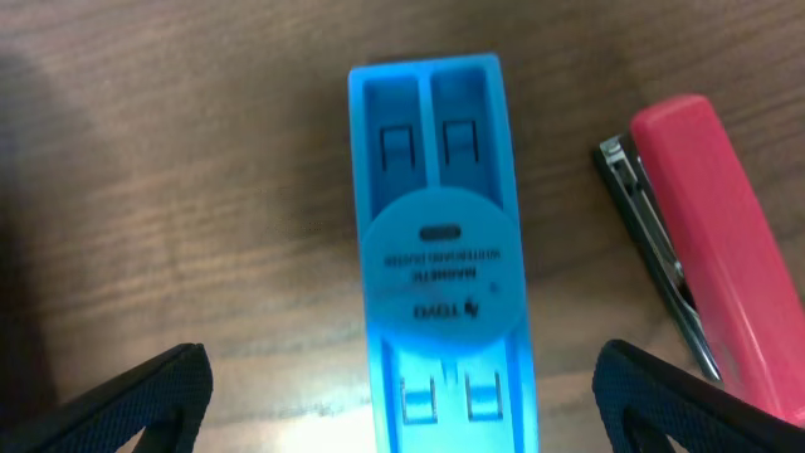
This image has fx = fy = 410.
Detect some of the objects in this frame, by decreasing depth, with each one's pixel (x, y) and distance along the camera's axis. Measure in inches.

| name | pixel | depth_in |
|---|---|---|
| blue whiteboard eraser | [450, 359] | 4.9 |
| red stapler | [678, 184] | 4.5 |

